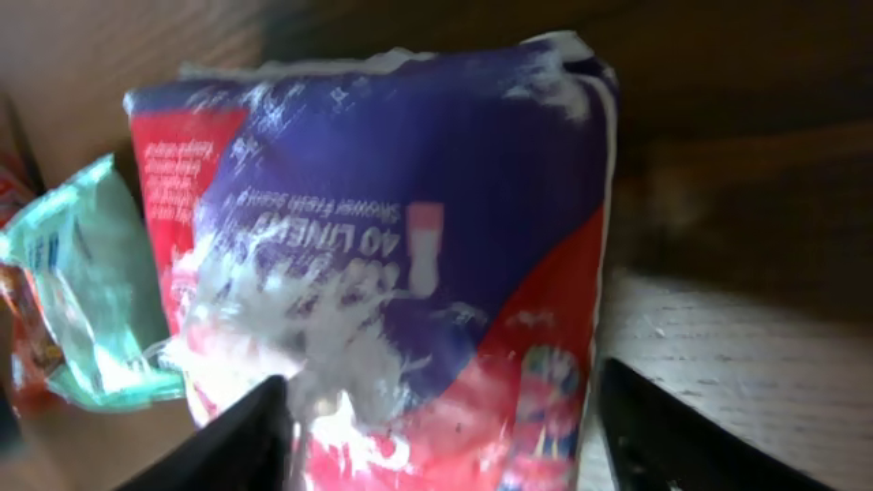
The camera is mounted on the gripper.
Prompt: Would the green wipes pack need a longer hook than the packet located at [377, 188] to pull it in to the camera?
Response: yes

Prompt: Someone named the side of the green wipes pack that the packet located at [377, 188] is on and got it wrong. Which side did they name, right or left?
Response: left

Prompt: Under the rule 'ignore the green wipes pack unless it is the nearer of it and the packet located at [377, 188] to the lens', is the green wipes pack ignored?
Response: yes

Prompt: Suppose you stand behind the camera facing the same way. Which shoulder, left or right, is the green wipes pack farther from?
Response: right

